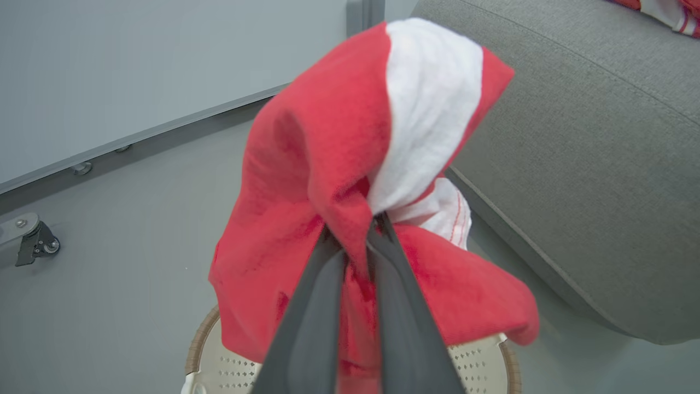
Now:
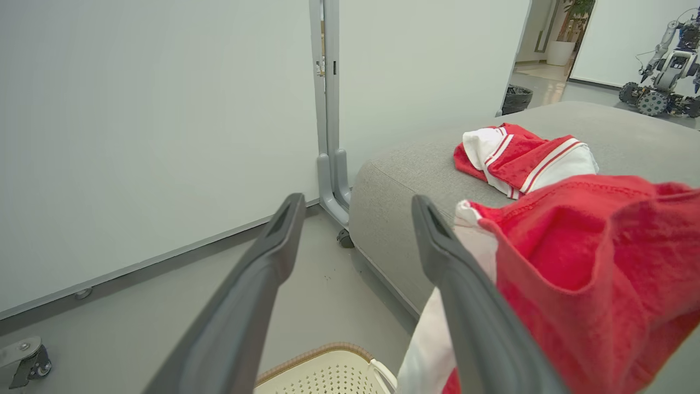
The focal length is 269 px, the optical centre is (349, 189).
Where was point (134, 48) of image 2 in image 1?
out of view
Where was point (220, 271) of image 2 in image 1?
[233, 147]
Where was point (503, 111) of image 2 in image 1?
out of view
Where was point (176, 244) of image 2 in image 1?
[176, 112]
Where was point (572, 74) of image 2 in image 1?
out of view
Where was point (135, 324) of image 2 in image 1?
[143, 202]
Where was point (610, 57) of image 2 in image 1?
out of view
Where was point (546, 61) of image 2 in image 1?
out of view
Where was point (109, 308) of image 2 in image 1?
[112, 185]
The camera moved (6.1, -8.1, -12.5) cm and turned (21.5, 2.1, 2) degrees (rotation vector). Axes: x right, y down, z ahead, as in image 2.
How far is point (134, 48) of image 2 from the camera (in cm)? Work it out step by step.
Match in image 1: out of view, so can't triangulate
Depth by eye ≈ 48.5 cm
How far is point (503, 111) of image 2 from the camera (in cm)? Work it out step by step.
Match in image 1: out of view, so can't triangulate
Depth by eye ≈ 136.4 cm
